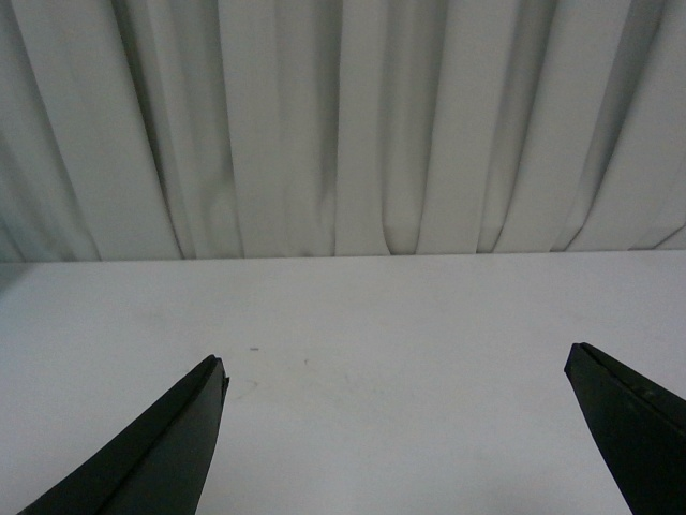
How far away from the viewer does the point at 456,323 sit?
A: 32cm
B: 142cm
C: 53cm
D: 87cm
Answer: C
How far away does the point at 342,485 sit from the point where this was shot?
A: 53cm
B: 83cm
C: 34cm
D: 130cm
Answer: C
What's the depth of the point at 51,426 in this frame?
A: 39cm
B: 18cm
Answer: A
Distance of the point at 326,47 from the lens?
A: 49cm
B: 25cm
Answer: A
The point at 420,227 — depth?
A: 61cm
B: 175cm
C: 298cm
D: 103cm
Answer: A
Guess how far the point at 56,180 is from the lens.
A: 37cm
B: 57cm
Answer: B
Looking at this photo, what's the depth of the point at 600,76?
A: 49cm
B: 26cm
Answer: A
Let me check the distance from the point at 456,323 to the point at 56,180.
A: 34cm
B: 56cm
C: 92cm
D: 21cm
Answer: B
